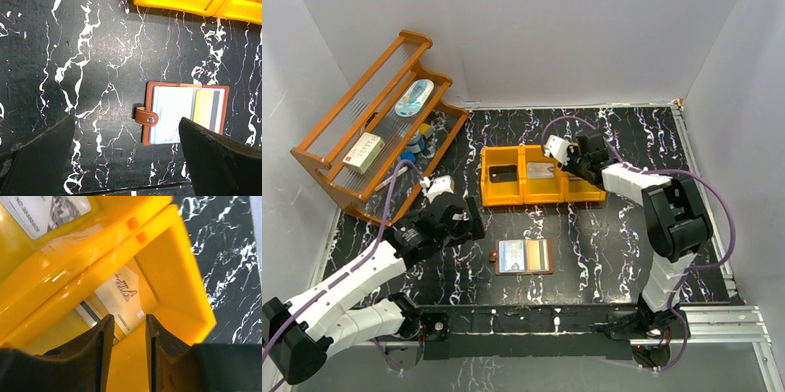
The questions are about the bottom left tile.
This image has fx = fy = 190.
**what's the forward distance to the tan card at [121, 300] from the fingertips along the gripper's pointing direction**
Roughly 3.9 centimeters.

